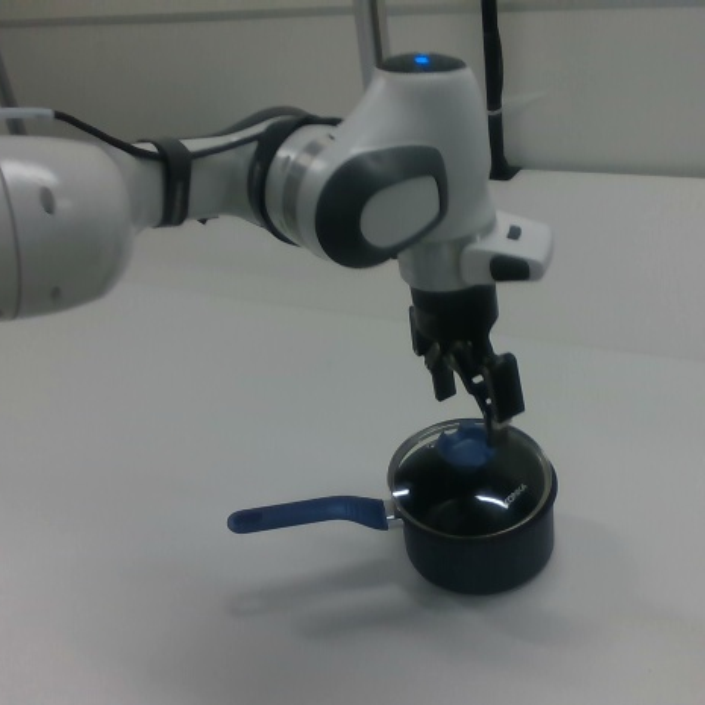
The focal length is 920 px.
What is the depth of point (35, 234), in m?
0.516
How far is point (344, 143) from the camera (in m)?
0.661
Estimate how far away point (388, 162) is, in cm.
65.5
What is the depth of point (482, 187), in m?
0.729
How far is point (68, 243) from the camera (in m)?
0.529
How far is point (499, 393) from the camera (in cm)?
78.7
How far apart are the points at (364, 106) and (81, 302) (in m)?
0.255
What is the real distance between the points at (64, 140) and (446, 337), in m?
0.361
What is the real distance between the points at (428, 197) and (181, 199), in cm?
18.6
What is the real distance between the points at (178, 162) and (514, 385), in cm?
33.4
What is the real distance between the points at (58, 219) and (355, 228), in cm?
21.4
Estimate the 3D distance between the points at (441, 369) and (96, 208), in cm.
44.1
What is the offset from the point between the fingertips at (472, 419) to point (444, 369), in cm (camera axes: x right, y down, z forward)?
-2.5, -4.8, 1.5
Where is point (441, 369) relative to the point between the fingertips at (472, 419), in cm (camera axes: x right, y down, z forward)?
-2.8, -4.8, 1.4
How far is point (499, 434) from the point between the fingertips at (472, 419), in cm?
6.0
